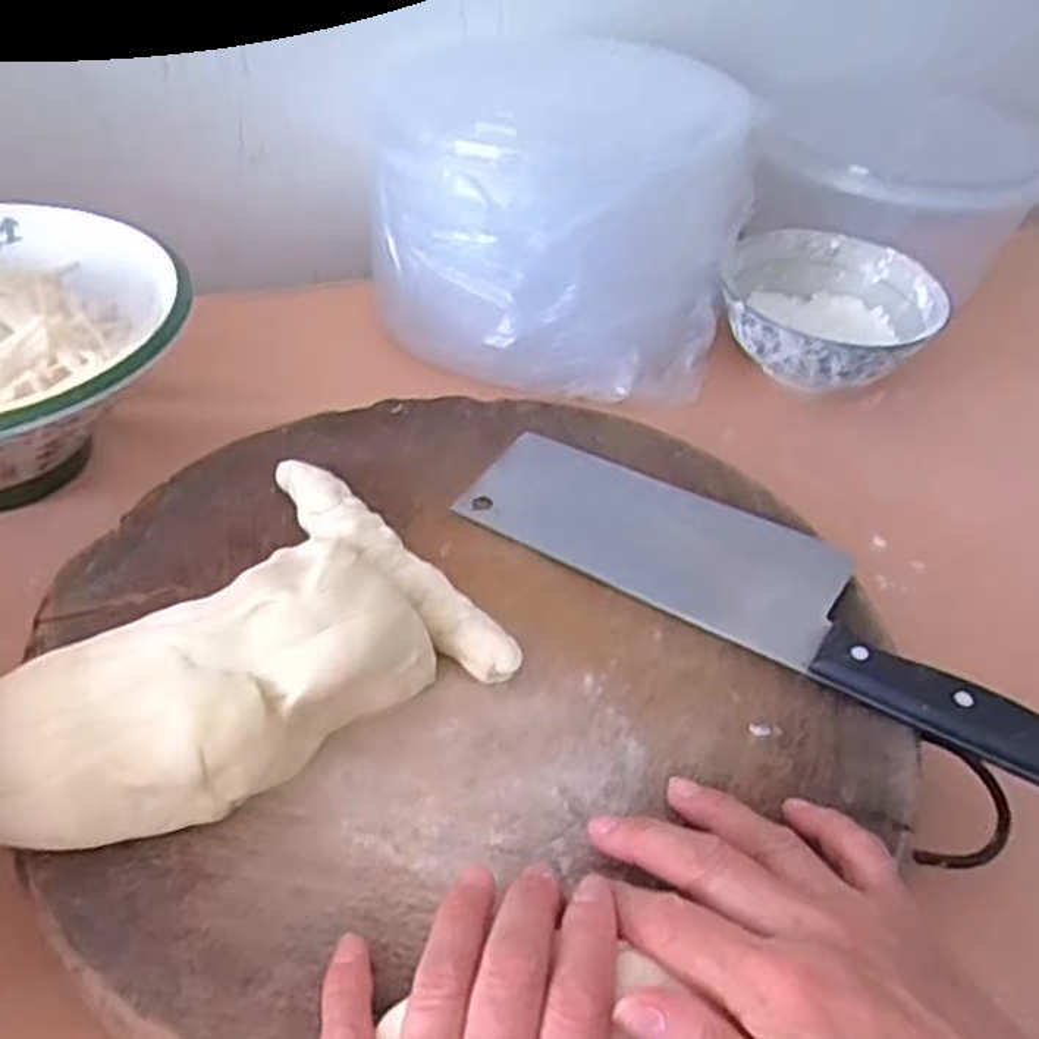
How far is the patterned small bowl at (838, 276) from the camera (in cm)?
62.5
